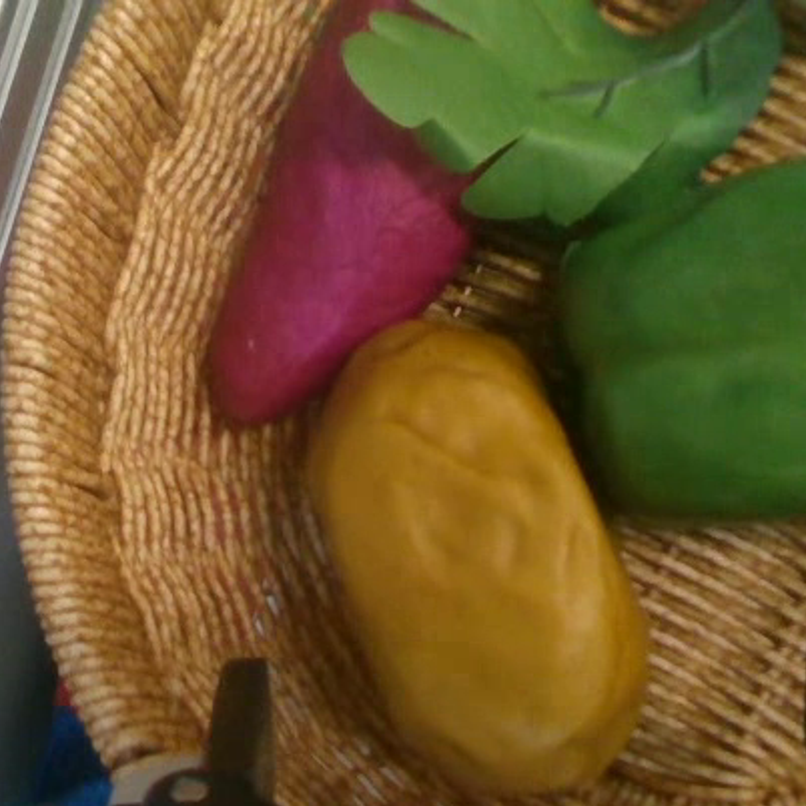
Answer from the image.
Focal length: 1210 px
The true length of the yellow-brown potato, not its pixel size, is 9.0 cm.
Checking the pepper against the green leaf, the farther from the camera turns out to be the green leaf.
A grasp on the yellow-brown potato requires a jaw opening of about 4.7 cm.
